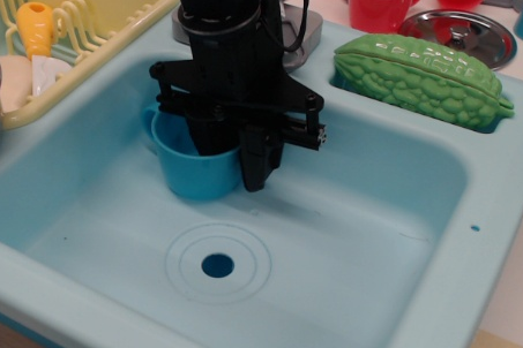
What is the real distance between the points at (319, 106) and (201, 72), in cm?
6.3
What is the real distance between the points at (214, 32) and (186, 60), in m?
0.067
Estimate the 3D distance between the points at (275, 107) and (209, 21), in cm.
5.5
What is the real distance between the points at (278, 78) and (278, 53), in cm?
1.9
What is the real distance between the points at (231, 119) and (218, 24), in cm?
6.7
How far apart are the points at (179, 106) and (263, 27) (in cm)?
7.2
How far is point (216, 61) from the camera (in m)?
0.348
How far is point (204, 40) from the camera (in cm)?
33.0
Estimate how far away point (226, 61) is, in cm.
34.4
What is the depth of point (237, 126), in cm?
38.5
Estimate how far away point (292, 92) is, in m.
0.357
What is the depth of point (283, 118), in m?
0.372
